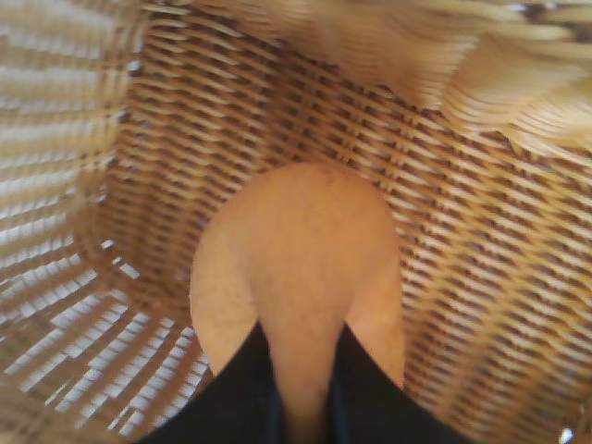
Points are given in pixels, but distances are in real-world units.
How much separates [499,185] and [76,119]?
6.54 inches

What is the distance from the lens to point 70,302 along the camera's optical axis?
0.201 metres

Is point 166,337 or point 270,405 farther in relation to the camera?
point 166,337

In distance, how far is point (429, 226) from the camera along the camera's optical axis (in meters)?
0.183

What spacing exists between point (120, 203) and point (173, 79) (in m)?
0.060

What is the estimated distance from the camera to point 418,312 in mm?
191

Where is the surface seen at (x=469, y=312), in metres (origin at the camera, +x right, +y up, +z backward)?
(0.067, -0.040, -0.188)

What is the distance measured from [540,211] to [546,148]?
2.4 cm

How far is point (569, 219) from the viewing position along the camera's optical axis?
0.172m

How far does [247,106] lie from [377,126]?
5.2 cm

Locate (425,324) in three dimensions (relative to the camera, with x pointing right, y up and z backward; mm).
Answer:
(51, -45, -192)

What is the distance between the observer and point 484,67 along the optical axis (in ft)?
0.394

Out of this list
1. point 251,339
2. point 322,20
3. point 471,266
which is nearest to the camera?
point 251,339

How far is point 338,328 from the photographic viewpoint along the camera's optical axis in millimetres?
100

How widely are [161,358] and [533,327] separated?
0.148m

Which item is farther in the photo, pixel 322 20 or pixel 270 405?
pixel 322 20

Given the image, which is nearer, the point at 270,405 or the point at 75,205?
the point at 270,405

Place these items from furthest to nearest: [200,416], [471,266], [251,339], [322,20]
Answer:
[471,266] → [322,20] → [251,339] → [200,416]

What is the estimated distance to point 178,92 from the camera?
0.196 meters

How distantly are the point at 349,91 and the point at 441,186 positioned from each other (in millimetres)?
50

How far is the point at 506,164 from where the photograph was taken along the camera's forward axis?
0.173m

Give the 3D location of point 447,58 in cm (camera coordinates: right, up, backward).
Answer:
(3.9, 4.0, -12.5)

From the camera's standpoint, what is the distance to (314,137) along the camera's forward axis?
7.40 inches
